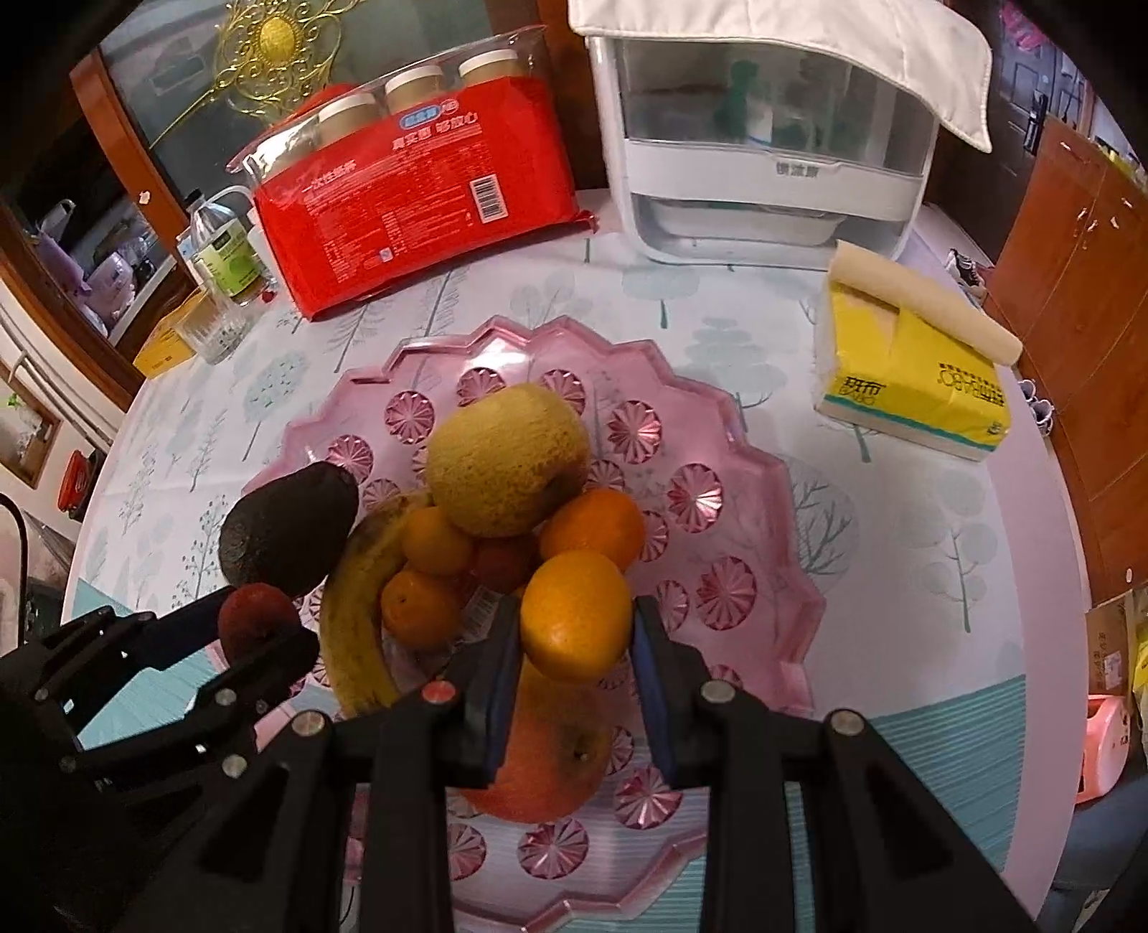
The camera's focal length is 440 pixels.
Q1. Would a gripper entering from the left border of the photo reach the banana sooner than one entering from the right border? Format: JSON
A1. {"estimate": "yes"}

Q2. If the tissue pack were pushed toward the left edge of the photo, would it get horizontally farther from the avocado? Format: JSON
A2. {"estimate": "no"}

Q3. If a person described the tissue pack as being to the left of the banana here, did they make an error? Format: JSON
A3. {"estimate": "yes"}

